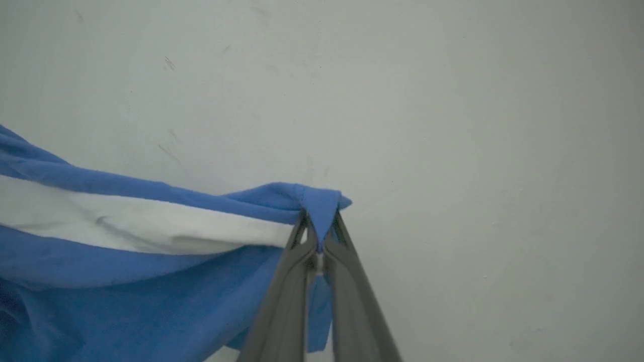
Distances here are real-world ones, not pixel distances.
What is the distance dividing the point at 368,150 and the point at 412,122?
56mm

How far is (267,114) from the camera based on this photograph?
26.4cm

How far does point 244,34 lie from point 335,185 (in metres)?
0.186

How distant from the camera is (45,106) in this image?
321 mm

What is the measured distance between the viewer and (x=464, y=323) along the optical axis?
10.66 inches

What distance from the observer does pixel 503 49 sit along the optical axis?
249 mm

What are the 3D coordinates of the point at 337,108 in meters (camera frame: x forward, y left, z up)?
(0.252, -0.018, 0.072)

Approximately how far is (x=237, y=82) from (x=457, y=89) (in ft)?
0.770

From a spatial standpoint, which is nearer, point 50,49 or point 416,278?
point 416,278

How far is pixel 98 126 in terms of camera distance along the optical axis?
31.1cm

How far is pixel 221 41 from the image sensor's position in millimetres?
264

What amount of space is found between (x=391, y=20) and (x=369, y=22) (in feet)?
0.080

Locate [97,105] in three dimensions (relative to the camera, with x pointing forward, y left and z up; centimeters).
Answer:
(30.7, 28.4, 9.5)

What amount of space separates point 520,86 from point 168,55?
1.278 feet

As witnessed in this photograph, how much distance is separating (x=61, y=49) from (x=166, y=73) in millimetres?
172

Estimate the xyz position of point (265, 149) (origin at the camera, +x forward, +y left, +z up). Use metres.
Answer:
(0.267, 0.059, 0.033)

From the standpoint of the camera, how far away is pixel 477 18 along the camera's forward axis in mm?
250

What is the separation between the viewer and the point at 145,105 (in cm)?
29.5

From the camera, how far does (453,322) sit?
27.1 cm
